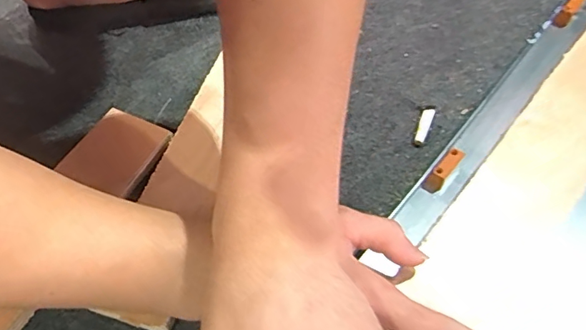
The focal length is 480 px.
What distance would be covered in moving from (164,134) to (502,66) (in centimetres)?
31.6

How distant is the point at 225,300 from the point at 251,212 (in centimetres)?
4.2

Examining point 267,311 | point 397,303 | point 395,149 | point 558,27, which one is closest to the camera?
point 267,311

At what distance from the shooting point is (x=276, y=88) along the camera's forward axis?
0.722ft

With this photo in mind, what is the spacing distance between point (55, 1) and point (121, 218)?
32.7 cm

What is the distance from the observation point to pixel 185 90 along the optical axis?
452 mm

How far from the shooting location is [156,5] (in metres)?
0.49

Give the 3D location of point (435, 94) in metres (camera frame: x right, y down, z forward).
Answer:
(0.129, -0.064, 0.446)

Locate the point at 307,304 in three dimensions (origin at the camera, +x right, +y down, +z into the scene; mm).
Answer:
(6, 62, 217)

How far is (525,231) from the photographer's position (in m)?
0.37

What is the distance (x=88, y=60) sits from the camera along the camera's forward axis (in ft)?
1.56

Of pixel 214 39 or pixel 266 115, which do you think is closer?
pixel 266 115

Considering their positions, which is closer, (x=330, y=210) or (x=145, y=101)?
(x=330, y=210)

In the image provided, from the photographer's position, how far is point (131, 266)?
251mm

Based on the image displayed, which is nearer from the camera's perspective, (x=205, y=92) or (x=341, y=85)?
(x=341, y=85)

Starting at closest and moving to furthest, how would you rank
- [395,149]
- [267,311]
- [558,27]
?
1. [267,311]
2. [395,149]
3. [558,27]

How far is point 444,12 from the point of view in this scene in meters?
0.51

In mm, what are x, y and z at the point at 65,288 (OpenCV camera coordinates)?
(-114, 62, 239)

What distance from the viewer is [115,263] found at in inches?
9.73

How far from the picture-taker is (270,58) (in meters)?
0.22

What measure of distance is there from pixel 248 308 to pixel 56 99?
0.33 m

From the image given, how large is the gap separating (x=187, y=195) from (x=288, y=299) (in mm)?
173
